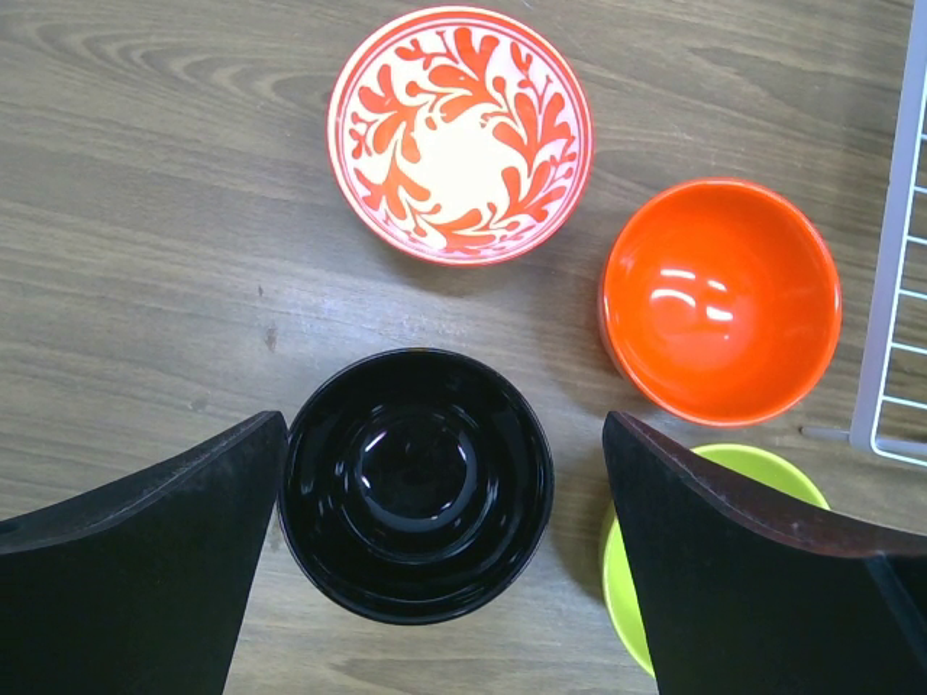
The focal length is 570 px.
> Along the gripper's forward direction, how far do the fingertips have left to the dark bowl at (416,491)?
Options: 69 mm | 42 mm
42 mm
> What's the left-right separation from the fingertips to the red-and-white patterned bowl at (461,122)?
Right 4 mm
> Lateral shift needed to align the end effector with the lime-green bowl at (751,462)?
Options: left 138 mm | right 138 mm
right 138 mm
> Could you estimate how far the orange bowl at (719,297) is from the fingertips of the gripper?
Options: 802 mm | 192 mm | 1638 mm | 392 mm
192 mm
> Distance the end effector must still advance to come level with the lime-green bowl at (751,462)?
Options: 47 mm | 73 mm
47 mm
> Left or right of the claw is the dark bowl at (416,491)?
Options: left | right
left
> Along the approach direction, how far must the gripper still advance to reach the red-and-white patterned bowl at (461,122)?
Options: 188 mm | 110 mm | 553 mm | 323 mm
188 mm
